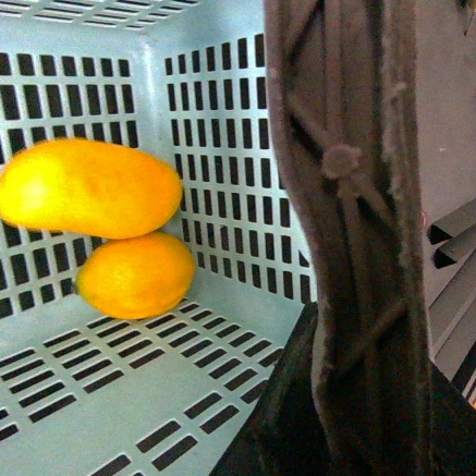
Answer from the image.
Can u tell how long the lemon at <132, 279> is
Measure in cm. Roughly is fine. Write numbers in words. Eight centimetres.
